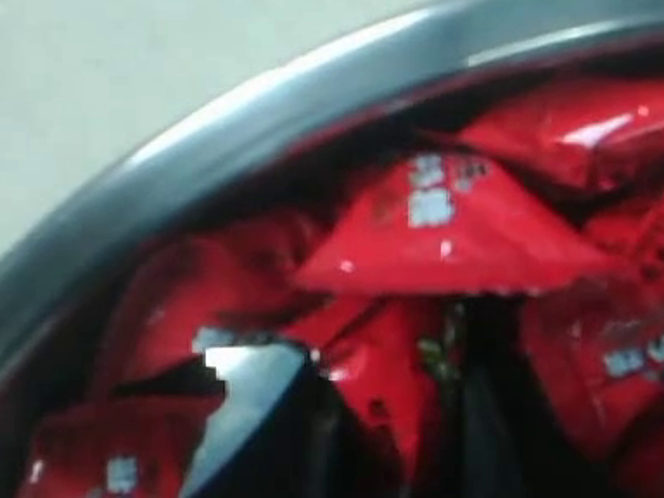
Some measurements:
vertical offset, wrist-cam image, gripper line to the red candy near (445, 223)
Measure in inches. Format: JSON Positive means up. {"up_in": 1.5}
